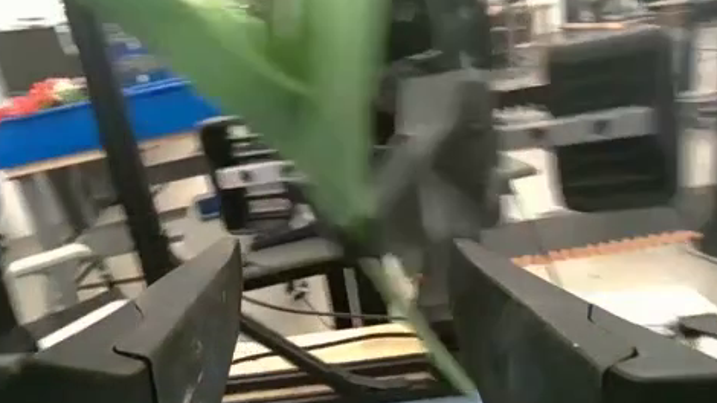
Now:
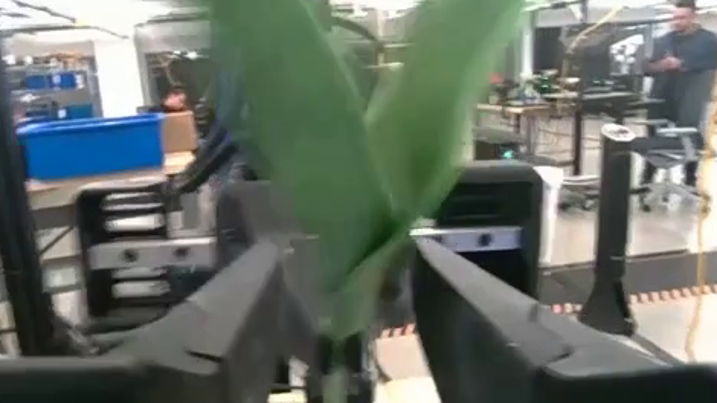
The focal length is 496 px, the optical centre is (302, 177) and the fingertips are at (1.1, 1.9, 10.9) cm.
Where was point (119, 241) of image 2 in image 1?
[241, 164]
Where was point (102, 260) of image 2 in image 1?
[228, 181]
